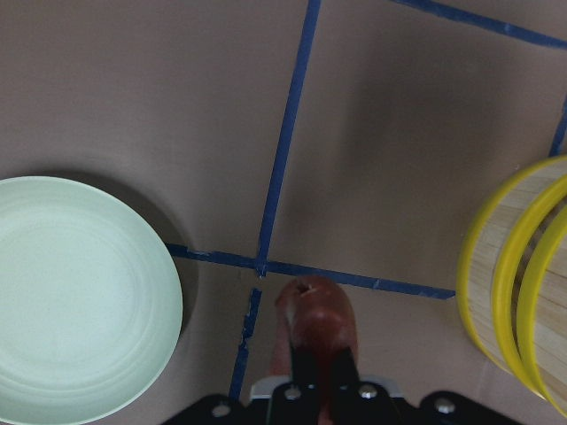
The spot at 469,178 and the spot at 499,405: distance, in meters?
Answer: 0.23 m.
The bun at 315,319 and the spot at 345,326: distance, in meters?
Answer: 0.01 m.
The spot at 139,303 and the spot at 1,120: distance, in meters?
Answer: 0.18 m.
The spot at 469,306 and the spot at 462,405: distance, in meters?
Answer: 0.29 m.
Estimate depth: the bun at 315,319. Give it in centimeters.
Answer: 14 cm.
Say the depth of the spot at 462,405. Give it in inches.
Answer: 4 in.
